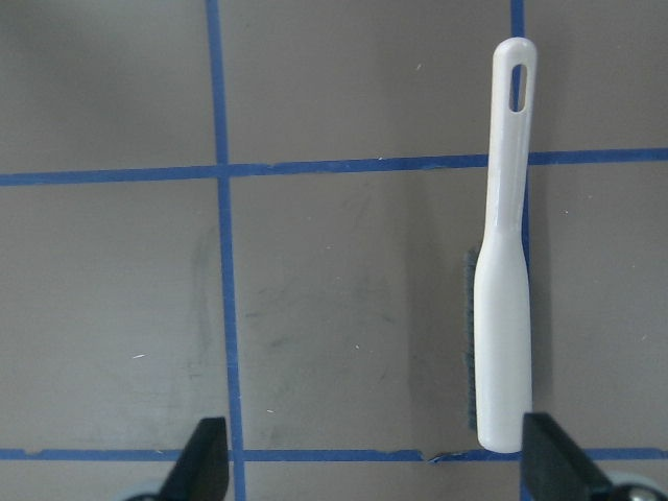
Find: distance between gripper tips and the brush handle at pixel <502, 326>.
Roughly 20 cm.
